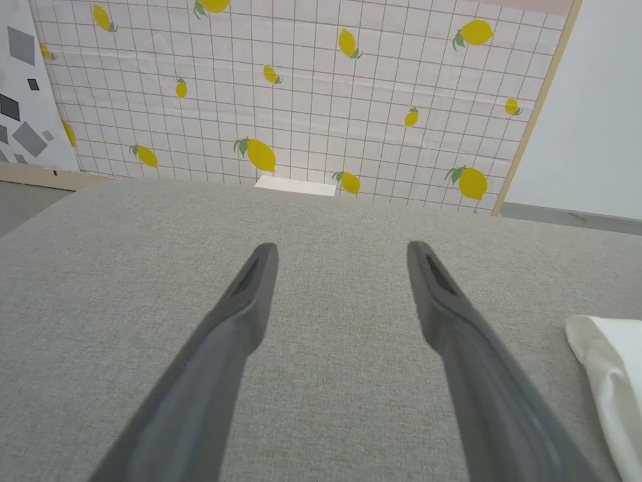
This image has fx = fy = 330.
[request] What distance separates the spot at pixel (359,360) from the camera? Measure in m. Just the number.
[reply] 0.217
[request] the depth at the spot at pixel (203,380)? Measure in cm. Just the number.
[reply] 6.7
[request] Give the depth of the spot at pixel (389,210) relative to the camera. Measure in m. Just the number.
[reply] 0.397
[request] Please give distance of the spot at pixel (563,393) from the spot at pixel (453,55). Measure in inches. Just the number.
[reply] 29.5
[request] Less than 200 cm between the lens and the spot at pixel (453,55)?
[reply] Yes
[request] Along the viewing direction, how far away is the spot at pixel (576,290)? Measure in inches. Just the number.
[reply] 11.4
